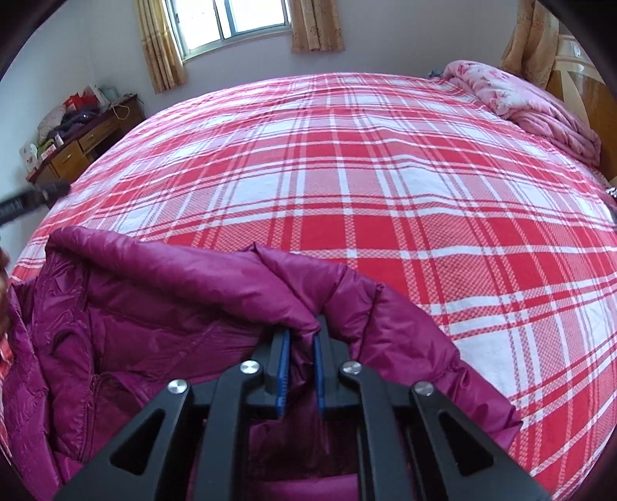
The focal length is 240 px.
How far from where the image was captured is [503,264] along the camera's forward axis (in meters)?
0.128

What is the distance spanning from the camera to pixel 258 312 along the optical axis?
0.342 feet

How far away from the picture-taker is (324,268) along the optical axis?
12.2 centimetres

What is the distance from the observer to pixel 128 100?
1.337 meters

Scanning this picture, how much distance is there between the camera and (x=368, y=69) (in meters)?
1.244

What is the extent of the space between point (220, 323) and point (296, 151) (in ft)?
0.711

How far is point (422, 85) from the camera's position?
0.546 meters

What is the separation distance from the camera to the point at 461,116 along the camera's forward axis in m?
0.331

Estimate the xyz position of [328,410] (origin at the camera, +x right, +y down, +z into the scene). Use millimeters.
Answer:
(9, 46, 62)

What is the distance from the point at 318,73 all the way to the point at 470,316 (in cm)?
190.2

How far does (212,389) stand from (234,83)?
2095 mm

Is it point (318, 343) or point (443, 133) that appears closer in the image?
point (318, 343)

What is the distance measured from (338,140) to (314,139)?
0.102 ft

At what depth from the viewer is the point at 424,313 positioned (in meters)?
0.106

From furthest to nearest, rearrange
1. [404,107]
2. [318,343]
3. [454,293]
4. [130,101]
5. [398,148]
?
[130,101]
[404,107]
[398,148]
[454,293]
[318,343]

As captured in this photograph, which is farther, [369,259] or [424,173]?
[424,173]

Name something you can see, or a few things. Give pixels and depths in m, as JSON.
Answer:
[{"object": "bed", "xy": [386, 192], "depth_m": 0.188}, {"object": "magenta puffer jacket", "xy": [162, 307], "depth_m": 0.123}]

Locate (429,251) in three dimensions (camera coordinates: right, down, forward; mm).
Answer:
(88, -8, 145)
